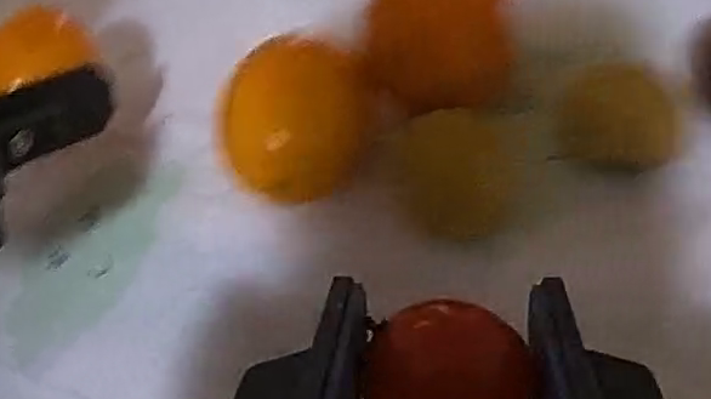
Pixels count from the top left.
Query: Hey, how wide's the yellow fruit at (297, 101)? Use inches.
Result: about 1.4 inches
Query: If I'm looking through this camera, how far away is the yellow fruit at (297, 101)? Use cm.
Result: about 16.5 centimeters
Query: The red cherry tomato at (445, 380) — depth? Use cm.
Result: about 10.4 centimeters
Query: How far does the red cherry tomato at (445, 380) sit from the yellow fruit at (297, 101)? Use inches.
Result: about 3.2 inches
